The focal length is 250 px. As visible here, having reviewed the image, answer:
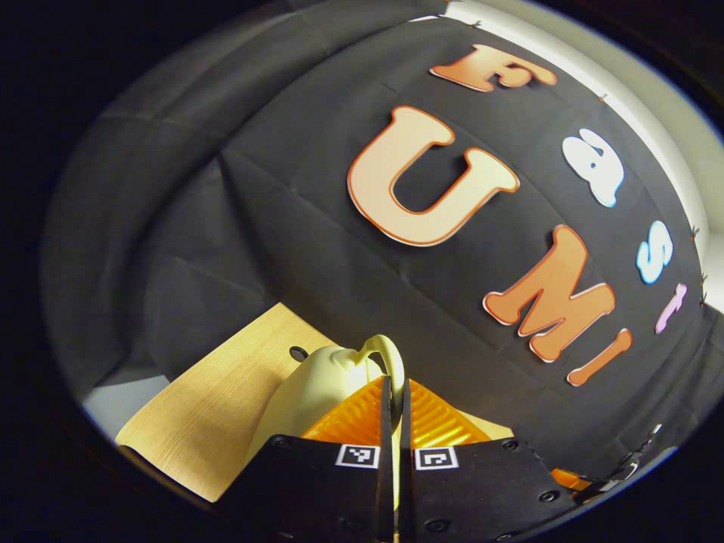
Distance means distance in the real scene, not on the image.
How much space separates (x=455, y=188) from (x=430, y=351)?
0.498 metres

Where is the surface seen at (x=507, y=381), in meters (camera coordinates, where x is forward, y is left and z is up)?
(0.587, -0.445, -0.399)

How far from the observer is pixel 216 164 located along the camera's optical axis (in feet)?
1.768

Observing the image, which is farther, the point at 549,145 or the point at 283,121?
the point at 283,121

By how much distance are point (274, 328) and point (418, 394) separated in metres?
0.598

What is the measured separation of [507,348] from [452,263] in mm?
334

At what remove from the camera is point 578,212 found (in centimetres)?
38.9

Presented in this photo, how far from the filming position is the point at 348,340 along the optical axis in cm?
70.4

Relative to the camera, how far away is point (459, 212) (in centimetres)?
49.7

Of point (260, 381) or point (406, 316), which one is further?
point (406, 316)

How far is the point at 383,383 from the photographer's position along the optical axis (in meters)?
0.123

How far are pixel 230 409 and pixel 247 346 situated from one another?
0.654ft

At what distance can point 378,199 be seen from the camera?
536mm

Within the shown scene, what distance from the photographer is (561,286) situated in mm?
468

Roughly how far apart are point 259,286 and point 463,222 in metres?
0.611

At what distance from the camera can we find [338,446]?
0.064 m

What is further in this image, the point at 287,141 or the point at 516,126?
the point at 287,141

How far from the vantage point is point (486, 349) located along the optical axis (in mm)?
582

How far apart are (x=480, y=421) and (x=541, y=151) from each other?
3.455 ft

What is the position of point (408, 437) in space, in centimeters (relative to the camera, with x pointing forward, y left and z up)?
(7.5, -1.6, -7.6)

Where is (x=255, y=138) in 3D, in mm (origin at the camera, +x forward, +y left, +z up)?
(520, 308, 407)
